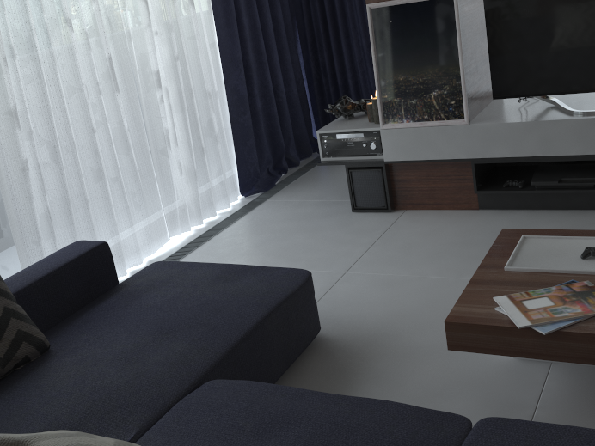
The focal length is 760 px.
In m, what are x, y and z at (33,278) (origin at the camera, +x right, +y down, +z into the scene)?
(-1.02, 0.22, 2.87)

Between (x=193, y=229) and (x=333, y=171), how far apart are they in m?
1.27

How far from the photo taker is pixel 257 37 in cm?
535

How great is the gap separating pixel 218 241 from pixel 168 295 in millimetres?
1530

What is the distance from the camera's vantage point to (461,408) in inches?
101

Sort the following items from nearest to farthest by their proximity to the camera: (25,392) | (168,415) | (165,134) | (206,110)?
1. (168,415)
2. (25,392)
3. (165,134)
4. (206,110)

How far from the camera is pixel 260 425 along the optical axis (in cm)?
206

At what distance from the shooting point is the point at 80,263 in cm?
307

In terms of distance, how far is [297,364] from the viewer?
298 cm

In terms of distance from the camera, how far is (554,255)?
274cm

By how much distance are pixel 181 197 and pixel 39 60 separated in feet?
4.49

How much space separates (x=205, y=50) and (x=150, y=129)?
0.78m

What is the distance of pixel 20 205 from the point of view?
3543 millimetres

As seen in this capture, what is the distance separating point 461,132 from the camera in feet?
13.6

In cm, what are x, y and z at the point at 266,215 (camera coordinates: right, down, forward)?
(-20, -5, 485)

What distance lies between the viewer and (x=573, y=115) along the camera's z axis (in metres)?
3.93

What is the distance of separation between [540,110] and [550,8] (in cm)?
54

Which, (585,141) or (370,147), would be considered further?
(370,147)

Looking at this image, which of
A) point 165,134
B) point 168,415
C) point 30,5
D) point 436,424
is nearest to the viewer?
point 436,424

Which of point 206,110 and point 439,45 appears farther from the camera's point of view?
point 206,110

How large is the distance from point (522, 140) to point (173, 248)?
205cm

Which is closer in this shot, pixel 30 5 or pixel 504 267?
pixel 504 267

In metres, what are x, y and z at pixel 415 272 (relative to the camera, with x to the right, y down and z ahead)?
(0.55, 0.23, 3.64)
